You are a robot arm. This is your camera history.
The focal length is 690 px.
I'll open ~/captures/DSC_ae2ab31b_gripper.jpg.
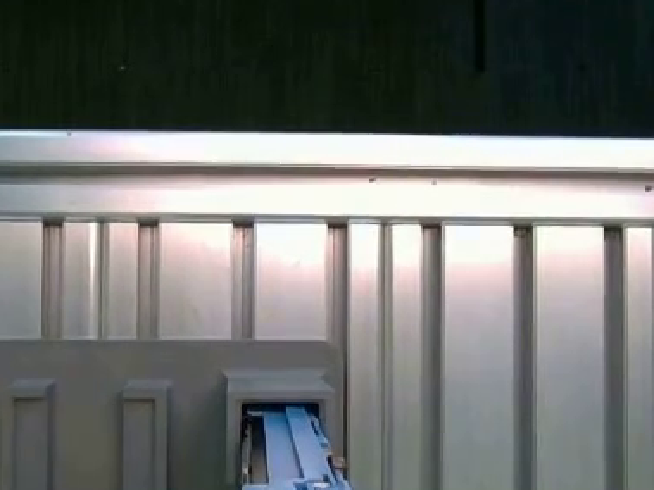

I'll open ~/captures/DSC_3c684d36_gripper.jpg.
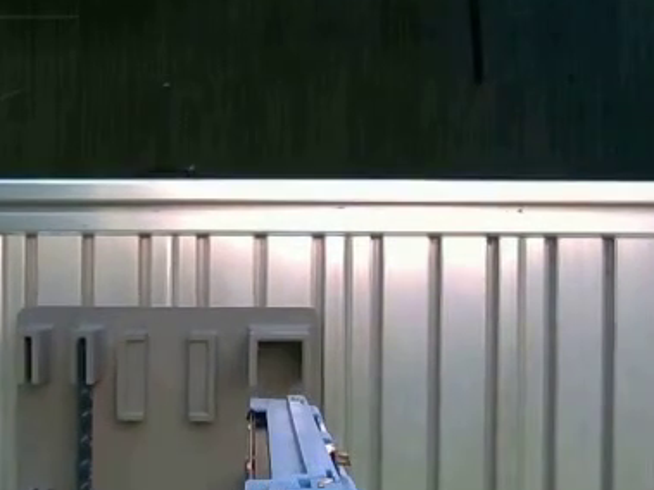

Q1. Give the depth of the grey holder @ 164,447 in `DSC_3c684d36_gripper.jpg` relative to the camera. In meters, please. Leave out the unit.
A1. 0.445

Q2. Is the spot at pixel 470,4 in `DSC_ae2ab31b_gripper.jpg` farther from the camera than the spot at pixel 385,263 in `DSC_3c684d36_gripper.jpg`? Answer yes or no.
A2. yes

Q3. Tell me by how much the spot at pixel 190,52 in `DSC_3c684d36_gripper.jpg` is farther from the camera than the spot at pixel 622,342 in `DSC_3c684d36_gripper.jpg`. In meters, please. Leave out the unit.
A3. 0.777

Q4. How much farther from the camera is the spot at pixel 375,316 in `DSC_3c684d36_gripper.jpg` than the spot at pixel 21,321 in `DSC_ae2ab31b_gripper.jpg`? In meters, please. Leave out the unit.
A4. 0.204

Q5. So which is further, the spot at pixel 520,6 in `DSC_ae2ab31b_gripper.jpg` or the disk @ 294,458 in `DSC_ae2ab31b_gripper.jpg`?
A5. spot at pixel 520,6 in `DSC_ae2ab31b_gripper.jpg`

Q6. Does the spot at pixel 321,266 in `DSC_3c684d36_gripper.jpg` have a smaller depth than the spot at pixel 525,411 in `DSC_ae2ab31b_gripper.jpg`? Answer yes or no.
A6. no

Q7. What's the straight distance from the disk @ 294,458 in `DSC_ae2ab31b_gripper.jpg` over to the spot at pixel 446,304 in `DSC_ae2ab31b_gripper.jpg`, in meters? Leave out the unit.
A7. 0.131

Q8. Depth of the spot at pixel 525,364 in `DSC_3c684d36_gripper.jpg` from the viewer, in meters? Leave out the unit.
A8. 0.481

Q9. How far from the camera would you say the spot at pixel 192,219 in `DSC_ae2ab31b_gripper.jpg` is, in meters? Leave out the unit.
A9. 0.284

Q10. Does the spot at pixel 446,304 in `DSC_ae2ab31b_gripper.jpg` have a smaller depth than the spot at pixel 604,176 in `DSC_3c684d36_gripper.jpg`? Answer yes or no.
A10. yes

